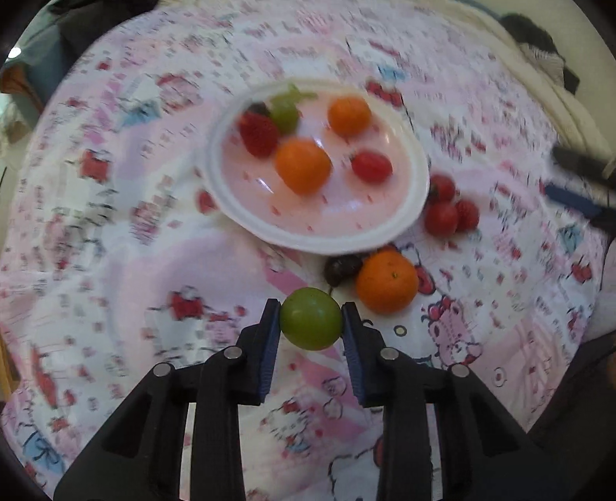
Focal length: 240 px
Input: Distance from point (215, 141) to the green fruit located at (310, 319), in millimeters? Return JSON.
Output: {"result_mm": 161}
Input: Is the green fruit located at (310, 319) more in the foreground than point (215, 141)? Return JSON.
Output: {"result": true}
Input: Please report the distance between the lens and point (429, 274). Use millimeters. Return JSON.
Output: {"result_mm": 175}
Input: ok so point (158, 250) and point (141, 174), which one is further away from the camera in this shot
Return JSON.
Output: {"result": "point (141, 174)"}
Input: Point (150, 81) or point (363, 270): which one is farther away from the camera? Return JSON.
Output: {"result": "point (150, 81)"}
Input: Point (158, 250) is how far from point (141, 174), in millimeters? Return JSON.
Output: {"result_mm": 85}
